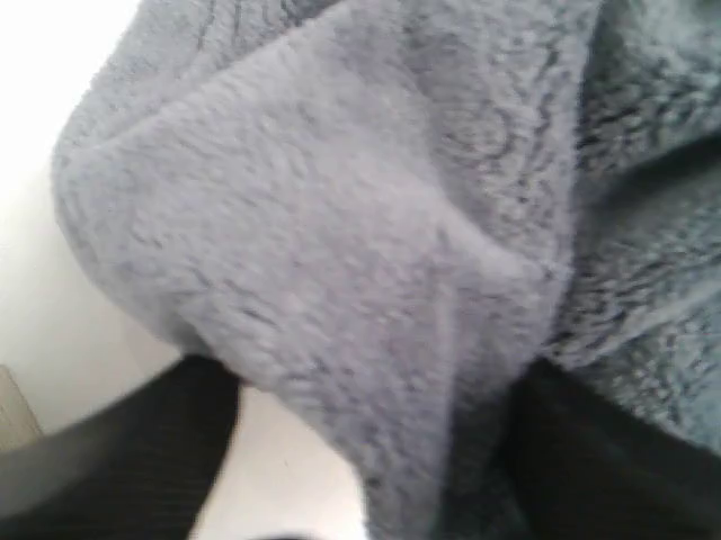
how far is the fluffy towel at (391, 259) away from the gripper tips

Looks like 4 centimeters.

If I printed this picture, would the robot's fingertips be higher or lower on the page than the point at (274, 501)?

In the picture, the robot's fingertips appear higher than the point at (274, 501).

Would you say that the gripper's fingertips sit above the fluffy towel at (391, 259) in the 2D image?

No.

